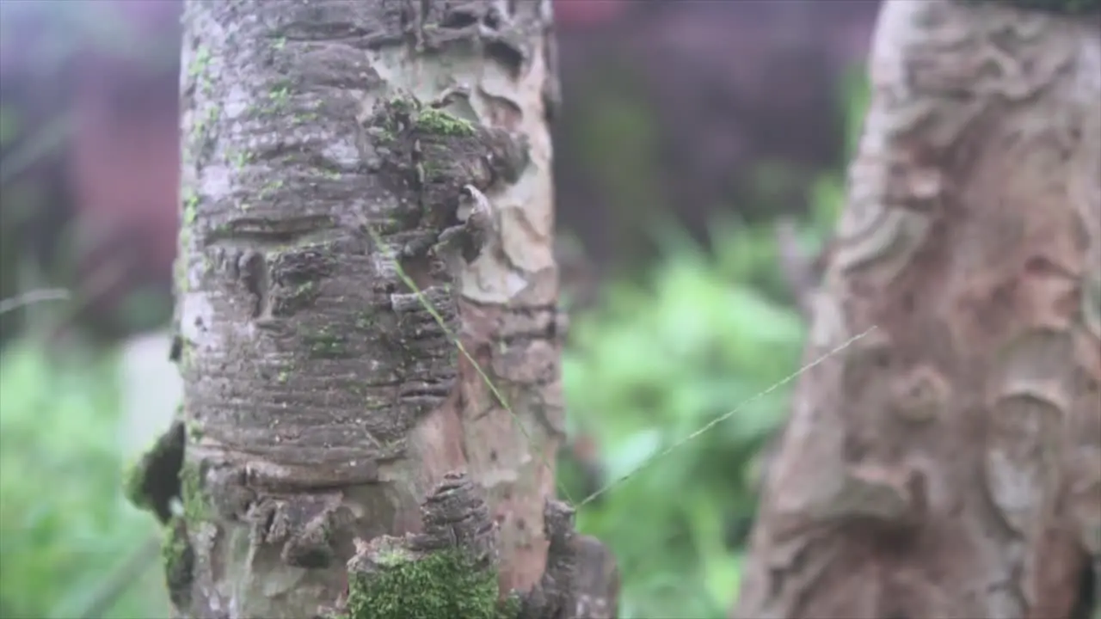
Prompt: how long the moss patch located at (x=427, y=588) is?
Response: Around 5.5 centimetres

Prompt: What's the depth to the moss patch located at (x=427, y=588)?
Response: Around 51.8 centimetres

